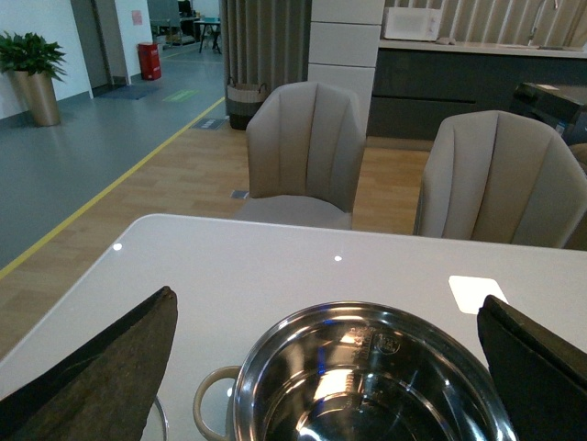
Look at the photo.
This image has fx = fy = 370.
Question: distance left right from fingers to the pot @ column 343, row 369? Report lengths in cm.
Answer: right by 4.9 cm

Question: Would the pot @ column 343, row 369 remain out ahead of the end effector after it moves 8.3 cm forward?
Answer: yes

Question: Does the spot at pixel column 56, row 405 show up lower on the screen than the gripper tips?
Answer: yes

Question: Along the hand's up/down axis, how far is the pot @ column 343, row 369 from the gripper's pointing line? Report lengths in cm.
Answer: down by 27.4 cm

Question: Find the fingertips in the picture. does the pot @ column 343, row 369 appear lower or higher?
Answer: lower

